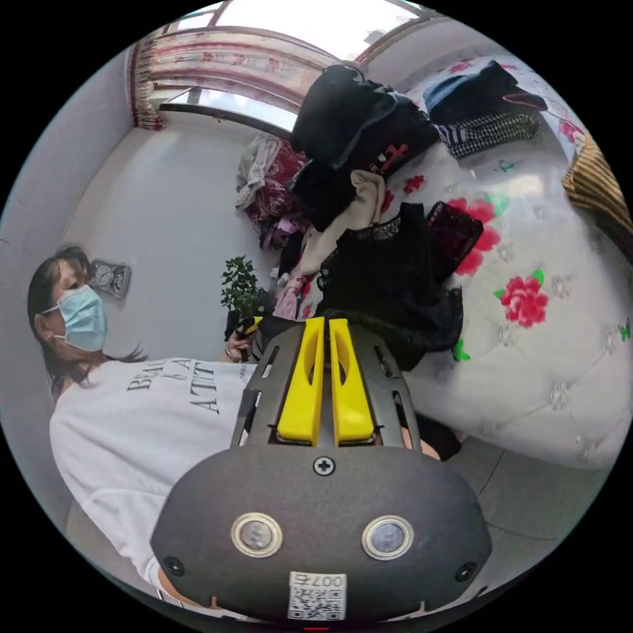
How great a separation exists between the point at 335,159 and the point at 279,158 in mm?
1059

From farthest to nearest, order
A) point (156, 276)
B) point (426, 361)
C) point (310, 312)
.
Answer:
1. point (156, 276)
2. point (310, 312)
3. point (426, 361)

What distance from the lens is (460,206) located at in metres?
0.301

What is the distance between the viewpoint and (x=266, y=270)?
1.692 meters

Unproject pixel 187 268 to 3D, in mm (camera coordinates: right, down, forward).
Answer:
(-1183, -508, 1399)

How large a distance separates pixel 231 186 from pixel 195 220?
50.2 cm

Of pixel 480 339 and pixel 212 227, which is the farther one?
pixel 212 227

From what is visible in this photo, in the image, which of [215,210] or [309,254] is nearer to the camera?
[309,254]

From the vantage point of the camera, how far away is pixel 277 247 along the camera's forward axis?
62.72 inches

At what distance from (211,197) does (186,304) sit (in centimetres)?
105.4

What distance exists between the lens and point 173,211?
123.7cm

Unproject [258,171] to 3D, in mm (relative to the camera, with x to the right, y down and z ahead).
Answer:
(-461, -1189, 1114)

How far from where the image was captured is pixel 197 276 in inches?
56.94

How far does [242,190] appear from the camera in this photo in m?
1.371

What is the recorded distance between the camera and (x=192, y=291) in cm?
144.2

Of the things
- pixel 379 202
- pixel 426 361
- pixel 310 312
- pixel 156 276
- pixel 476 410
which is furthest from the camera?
pixel 156 276

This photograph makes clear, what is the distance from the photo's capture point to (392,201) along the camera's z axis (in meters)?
0.536

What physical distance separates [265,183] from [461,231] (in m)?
1.426

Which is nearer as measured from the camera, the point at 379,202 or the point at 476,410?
the point at 476,410

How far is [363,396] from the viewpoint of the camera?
2.78 inches

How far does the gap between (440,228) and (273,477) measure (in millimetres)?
507

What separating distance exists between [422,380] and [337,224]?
2.387 ft

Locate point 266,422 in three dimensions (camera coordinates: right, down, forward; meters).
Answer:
(-0.020, 0.037, 0.063)
